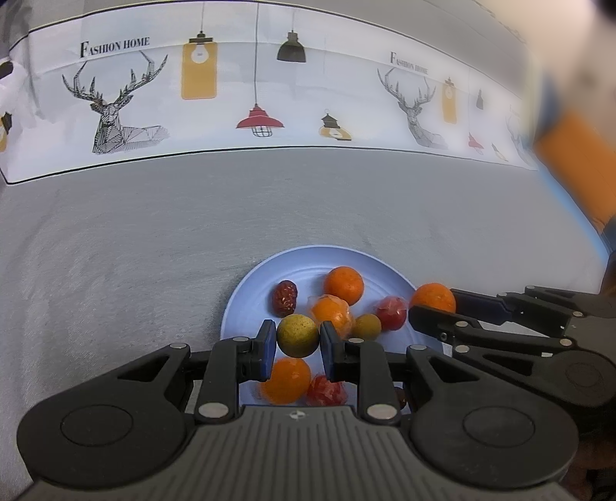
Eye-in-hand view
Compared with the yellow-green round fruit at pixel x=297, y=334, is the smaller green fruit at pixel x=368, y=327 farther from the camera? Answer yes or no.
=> yes
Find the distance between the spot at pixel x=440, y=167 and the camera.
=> The depth is 53.7 centimetres.
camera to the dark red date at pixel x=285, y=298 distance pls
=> The dark red date at pixel x=285, y=298 sits about 25.0 centimetres away.
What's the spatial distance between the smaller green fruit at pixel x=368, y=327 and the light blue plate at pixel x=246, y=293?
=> It comes to 11.0 centimetres.
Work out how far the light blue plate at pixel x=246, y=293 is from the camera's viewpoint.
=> About 24.3 centimetres.
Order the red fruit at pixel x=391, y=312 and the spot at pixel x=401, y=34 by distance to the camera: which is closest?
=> the red fruit at pixel x=391, y=312
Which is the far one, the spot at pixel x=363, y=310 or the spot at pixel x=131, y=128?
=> The spot at pixel x=131, y=128, it's more distant.
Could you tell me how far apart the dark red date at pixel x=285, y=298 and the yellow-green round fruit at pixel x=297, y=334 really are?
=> I get 11.0 centimetres.
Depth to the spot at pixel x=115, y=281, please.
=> Close to 23.5 centimetres.
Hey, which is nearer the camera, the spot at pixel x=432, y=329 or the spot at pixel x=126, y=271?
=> I'd say the spot at pixel x=432, y=329.
